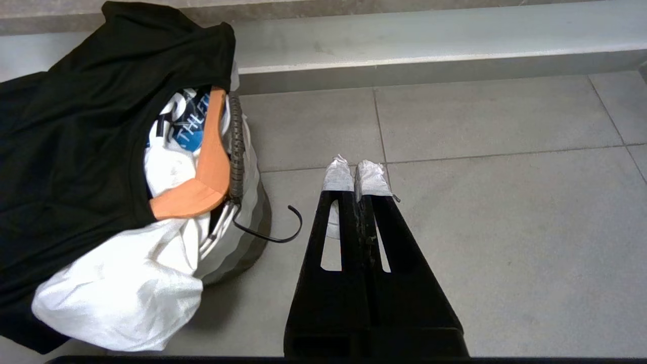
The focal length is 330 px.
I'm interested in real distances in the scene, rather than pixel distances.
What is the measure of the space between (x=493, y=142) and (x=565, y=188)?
0.186 meters

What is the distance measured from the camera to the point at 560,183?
0.757 m

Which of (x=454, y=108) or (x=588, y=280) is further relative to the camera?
(x=454, y=108)

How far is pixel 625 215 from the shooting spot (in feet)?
2.389

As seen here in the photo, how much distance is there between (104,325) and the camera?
31.6 cm

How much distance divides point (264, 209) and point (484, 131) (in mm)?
568

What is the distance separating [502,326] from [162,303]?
60.6 cm

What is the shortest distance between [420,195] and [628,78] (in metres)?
0.673

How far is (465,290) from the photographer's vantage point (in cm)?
65.9

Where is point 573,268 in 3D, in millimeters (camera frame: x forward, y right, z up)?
(678, 508, -190)

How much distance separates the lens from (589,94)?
86.1 cm

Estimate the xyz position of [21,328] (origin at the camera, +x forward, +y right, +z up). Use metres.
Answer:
(0.342, -0.321, -0.159)

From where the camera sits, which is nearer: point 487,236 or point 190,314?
point 190,314

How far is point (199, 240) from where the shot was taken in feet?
1.187

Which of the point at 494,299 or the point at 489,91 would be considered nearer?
the point at 494,299

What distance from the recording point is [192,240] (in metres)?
0.354

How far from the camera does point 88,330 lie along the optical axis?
0.319m
